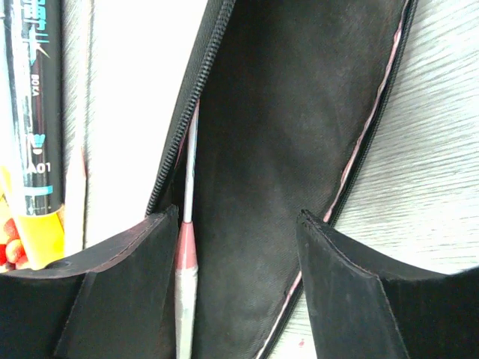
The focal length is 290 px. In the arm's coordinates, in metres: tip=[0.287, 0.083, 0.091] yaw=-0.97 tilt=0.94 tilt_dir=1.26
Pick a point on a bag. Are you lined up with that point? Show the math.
Bag: pixel (293, 80)
Where the gripper would land if lowered straight down: (304, 191)
Offset right in the picture: about -0.007 m
Offset up in the picture: about 0.074 m
Picture right, in the arm's axes = (cos(yaw), sin(yaw)) = (cos(-0.97), sin(-0.97)) = (0.565, -0.825)
Picture up, in the arm's axes = (-sin(yaw), cos(yaw)) = (0.825, 0.565)
Move = offset right * picture right + offset up * picture up = -0.007 * (0.565, -0.825) + 0.074 * (0.825, 0.565) = (0.057, 0.048) m
Target = tip + move = (0.287, 0.083) + (0.057, 0.048) = (0.344, 0.131) m
Length of the move = sqrt(0.057^2 + 0.048^2) = 0.075 m
Lined up (within 0.02 m)? 0.075 >= 0.02, so no
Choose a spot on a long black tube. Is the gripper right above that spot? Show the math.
Long black tube: pixel (32, 20)
Where the gripper would land if lowered straight down: (304, 191)
Offset right in the picture: about -0.347 m
Offset up in the picture: about 0.168 m
Picture right, in the arm's axes = (cos(yaw), sin(yaw)) = (cos(-0.97), sin(-0.97)) = (0.565, -0.825)
Picture up, in the arm's axes = (-sin(yaw), cos(yaw)) = (0.825, 0.565)
Move = offset right * picture right + offset up * picture up = -0.347 * (0.565, -0.825) + 0.168 * (0.825, 0.565) = (-0.057, 0.381) m
Target = tip + move = (0.287, 0.083) + (-0.057, 0.381) = (0.230, 0.464) m
Length of the move = sqrt((-0.057)^2 + 0.381^2) = 0.385 m
Lined up (within 0.02 m)? 0.385 >= 0.02, so no
